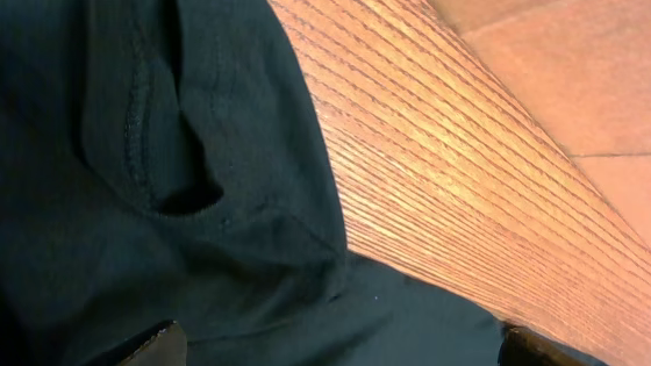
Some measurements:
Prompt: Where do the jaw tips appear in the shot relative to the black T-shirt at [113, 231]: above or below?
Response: The jaw tips appear below the black T-shirt at [113, 231] in the shot.

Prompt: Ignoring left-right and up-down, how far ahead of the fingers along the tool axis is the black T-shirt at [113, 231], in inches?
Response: Around 1.4 inches forward.

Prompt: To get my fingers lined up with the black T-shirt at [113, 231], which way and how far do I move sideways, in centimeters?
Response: Looks like 7.4 centimeters left.

